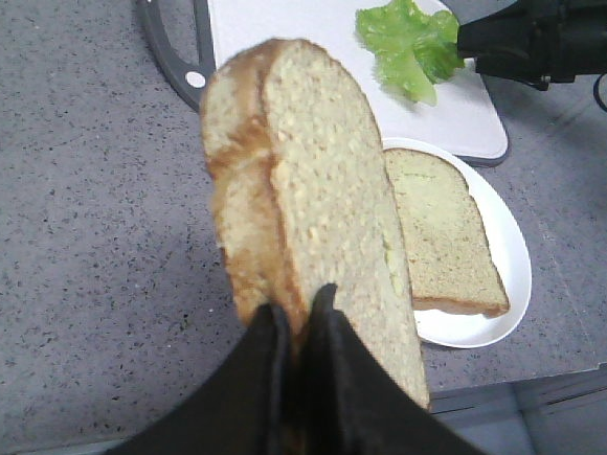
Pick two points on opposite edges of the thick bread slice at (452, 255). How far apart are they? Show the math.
True size ≈ 13.7 cm
Opposite edges: (433, 155), (463, 313)
Apparent size = √((463 − 433)² + (313 − 155)²) = 161 px
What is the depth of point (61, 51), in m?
0.372
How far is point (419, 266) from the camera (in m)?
0.369
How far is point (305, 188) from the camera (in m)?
0.127
